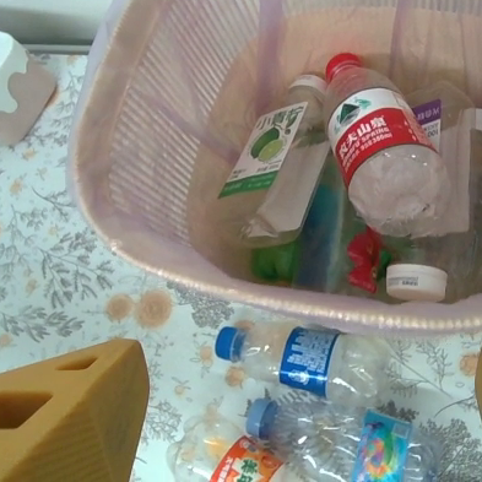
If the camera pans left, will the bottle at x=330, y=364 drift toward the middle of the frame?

no

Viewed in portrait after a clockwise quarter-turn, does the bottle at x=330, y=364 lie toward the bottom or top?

bottom

